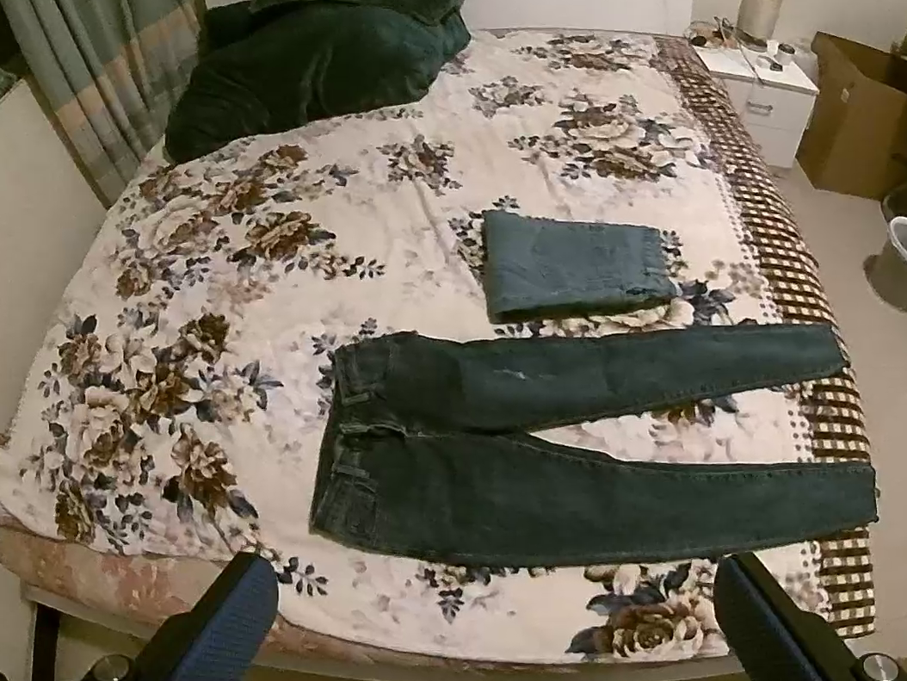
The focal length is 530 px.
The dark teal garment seen at [545, 268] and the nightstand: which of them is farther from the lens?
The nightstand is the more distant one.
How far is the jeans seen at [430, 467] from me, looking through this camera? In cm, please.
Close to 73.7 cm.
what is distance between the dark teal garment seen at [545, 268] and the pale flowered blanket seen at [168, 427]
In cm, please.
approx 70.1 cm
